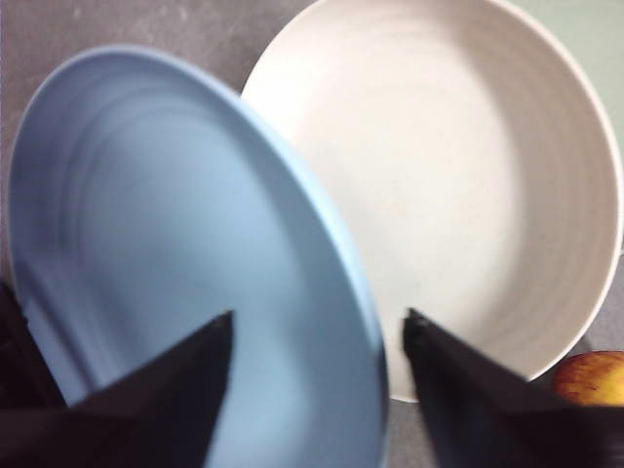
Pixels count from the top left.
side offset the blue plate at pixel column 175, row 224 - Left 5.9 cm.
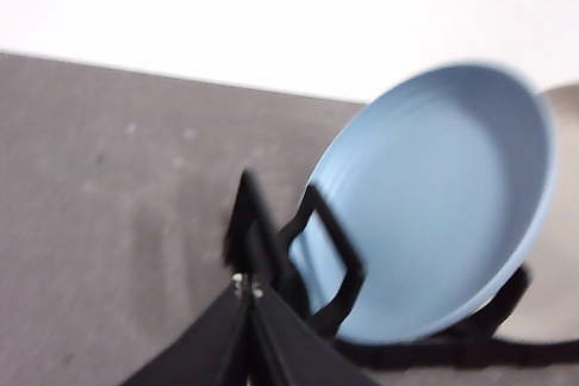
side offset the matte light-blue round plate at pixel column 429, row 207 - Right 12.6 cm.
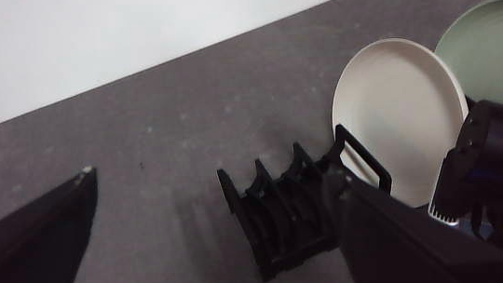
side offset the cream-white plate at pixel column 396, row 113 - Right 22.3 cm.
